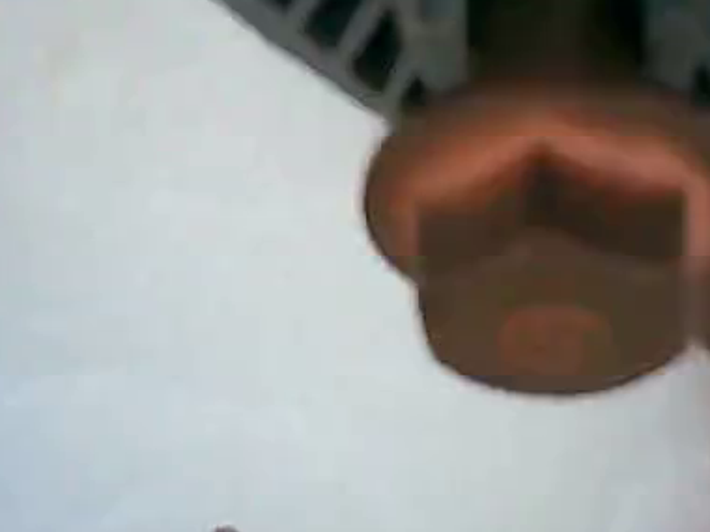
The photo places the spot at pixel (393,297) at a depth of 187 millimetres.
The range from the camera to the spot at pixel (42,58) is 172 millimetres.
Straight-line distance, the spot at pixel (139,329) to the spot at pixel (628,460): 117 millimetres.
